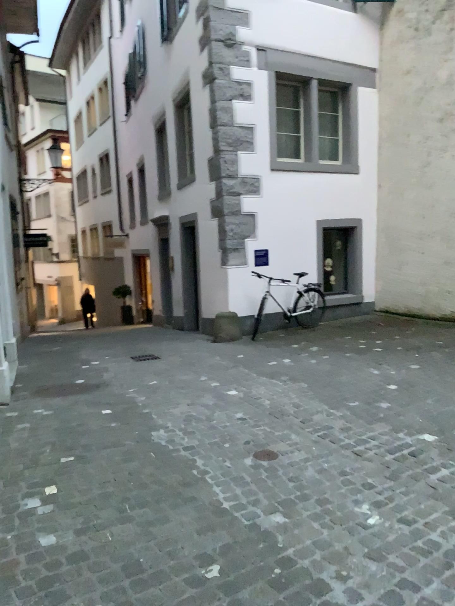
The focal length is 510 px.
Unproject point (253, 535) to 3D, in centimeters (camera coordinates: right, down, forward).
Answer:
(13, 114, 241)

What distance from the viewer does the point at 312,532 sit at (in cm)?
242

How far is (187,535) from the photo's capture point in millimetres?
2420

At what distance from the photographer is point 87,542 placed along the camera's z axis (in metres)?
2.38

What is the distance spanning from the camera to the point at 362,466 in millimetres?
3152

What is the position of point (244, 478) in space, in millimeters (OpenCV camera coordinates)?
(106, 1095, 3041)

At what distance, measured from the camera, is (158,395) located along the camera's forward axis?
16.4ft

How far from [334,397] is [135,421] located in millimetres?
1791

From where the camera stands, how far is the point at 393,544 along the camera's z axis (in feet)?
7.60

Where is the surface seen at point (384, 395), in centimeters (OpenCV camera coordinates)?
(142, 89, 455)

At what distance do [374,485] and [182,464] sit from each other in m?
1.19

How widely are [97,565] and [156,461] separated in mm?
1127

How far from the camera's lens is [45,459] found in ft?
11.1

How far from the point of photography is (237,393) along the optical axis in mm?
4961

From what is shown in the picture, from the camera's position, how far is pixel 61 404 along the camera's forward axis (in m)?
4.75
